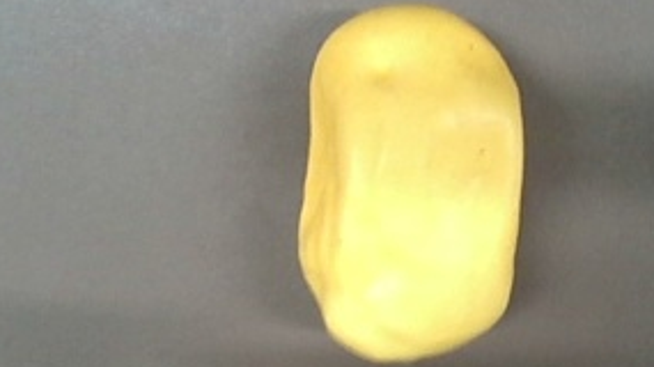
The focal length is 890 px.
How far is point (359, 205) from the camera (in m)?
0.19
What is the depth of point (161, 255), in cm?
25.4
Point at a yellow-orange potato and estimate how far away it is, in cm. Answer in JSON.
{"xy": [414, 184], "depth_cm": 18.5}
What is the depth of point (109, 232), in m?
0.25
